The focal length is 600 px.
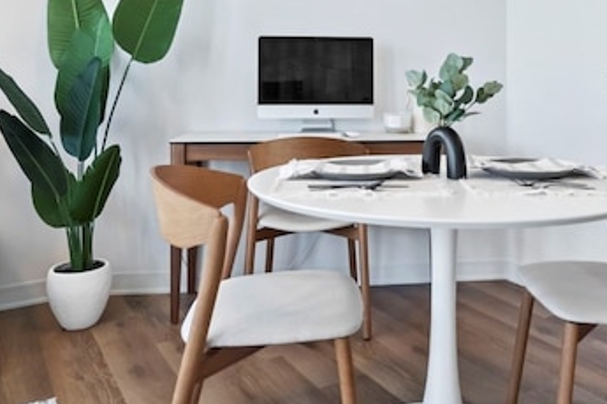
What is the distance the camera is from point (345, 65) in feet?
9.62

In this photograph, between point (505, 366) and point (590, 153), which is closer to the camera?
point (505, 366)

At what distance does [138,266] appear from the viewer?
3.24m

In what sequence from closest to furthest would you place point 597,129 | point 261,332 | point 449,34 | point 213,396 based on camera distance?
point 261,332 → point 213,396 → point 597,129 → point 449,34

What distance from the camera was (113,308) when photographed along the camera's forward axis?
3049mm

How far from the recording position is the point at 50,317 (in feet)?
9.76

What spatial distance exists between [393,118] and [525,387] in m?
1.41

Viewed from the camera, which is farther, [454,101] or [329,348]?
[329,348]

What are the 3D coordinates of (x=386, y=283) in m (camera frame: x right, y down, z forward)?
(0.44, 0.43, 3.19)

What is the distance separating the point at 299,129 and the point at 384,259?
818 mm

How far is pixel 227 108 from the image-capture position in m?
3.11

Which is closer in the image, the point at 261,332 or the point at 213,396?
the point at 261,332

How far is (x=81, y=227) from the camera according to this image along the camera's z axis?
2.85m

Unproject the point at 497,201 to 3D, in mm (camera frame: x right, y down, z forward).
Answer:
(415, 0, 1247)

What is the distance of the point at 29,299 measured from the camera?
125 inches

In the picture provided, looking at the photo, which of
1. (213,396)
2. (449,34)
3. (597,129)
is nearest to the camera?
(213,396)

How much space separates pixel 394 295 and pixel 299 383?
3.25 feet

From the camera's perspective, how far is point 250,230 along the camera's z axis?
2461 millimetres

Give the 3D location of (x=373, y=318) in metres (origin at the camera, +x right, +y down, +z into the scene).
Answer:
(0.32, 0.51, 2.72)

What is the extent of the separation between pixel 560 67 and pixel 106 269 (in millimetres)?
2268

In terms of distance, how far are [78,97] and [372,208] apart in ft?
5.81

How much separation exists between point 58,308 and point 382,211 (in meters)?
1.99

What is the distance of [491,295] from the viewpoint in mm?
2915
